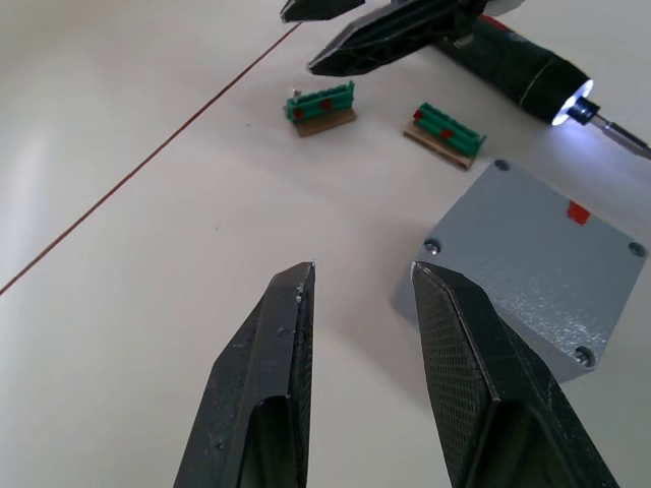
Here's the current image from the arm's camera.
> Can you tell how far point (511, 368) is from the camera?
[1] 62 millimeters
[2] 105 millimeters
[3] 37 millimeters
[1]
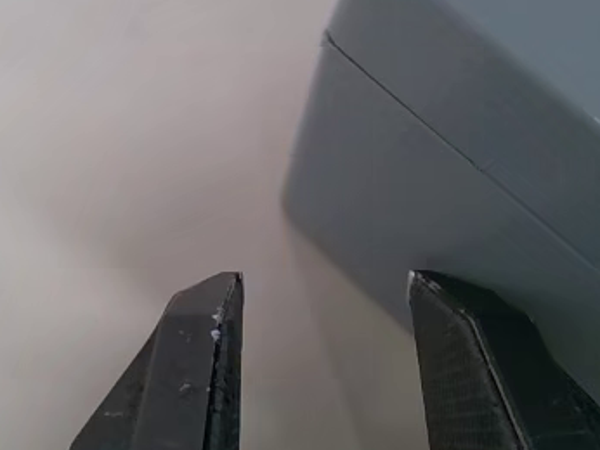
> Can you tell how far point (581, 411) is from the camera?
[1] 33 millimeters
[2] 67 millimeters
[2]
